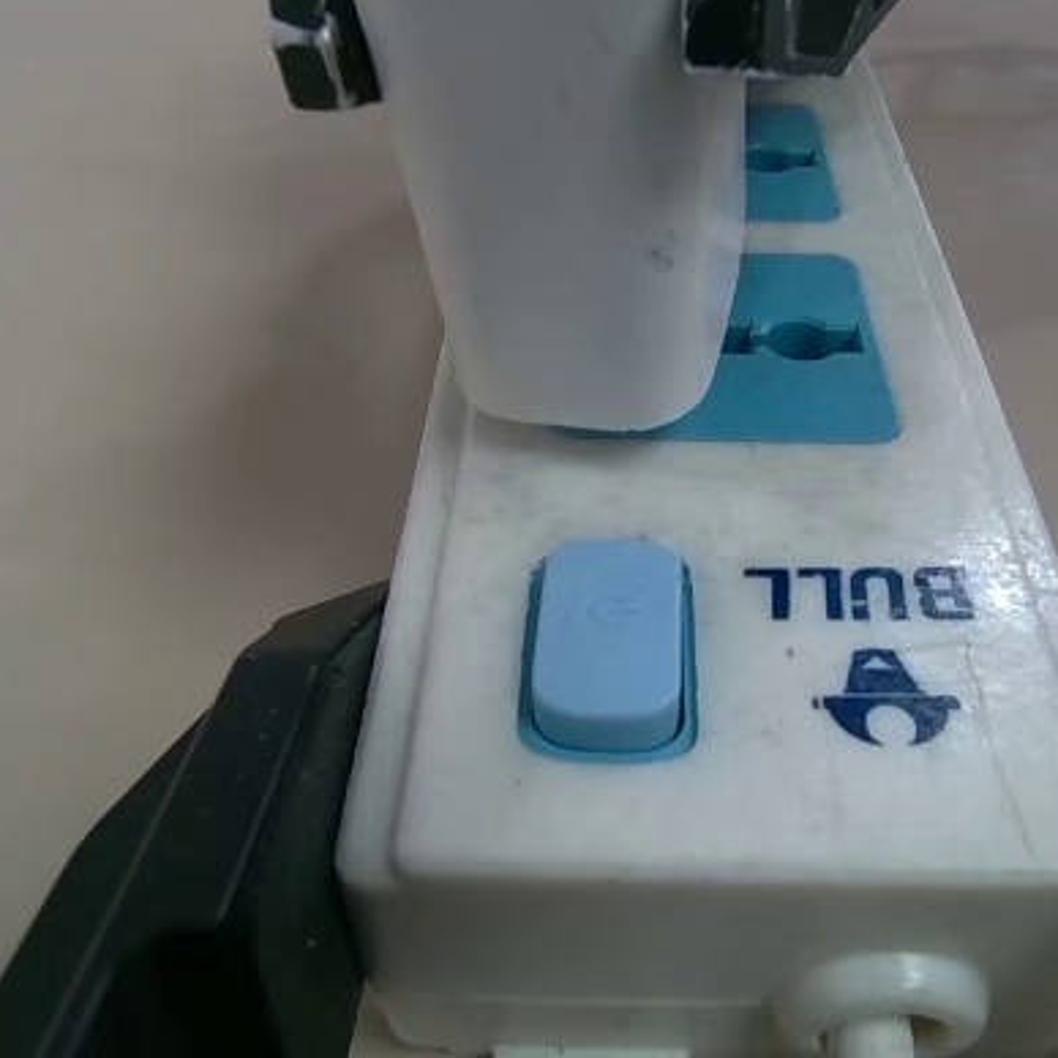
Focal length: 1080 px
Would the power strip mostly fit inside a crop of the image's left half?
no
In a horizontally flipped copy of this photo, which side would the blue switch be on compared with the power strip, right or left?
right
